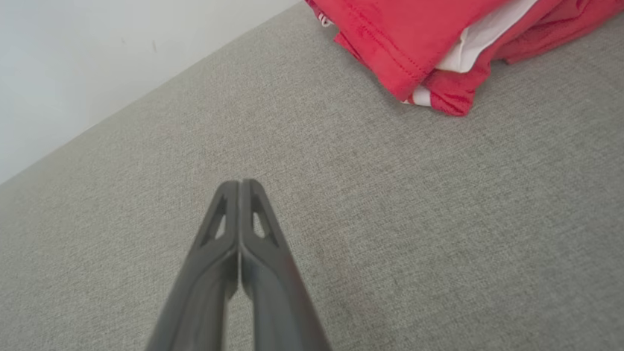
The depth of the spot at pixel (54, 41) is 47.6 cm.
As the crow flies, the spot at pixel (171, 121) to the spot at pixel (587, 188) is 28.5 cm.
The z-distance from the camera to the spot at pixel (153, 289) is 19.5 cm.
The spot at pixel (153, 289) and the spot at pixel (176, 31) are 44.0 cm apart.
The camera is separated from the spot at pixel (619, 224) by 14.5 cm.
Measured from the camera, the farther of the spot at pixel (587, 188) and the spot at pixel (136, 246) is the spot at pixel (136, 246).
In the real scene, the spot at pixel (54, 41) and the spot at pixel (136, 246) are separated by 43.5 cm, point to point.
